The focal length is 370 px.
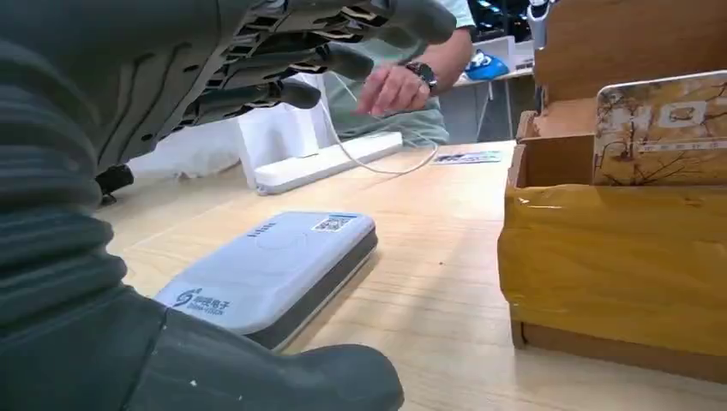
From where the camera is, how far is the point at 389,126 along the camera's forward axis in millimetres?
746

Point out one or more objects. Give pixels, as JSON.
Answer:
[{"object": "box wall", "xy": [613, 265]}]
